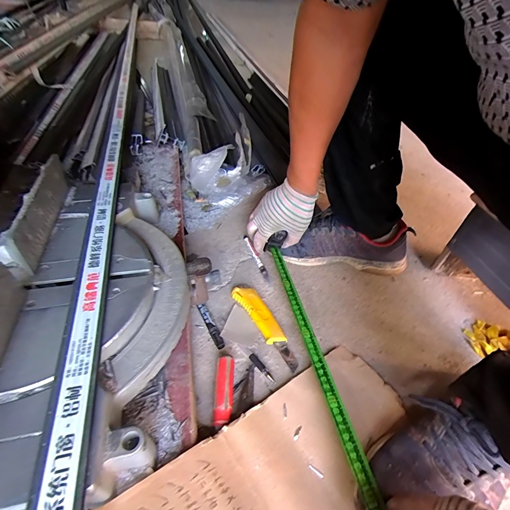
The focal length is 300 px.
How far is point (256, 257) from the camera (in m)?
0.611
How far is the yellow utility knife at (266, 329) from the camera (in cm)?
49.3
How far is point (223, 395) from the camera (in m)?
0.388
